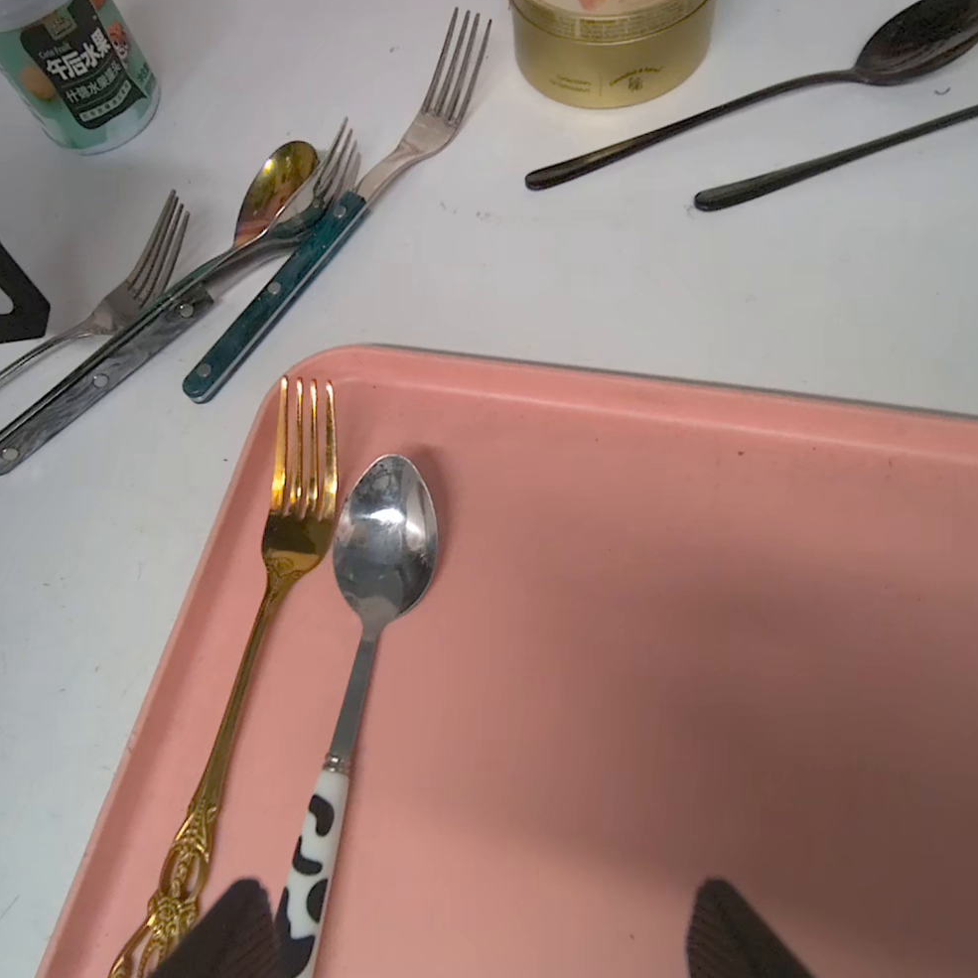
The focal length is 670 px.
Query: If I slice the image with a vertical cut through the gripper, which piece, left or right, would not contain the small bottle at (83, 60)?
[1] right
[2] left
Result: 1
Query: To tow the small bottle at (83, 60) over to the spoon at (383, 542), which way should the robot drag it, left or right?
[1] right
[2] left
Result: 1
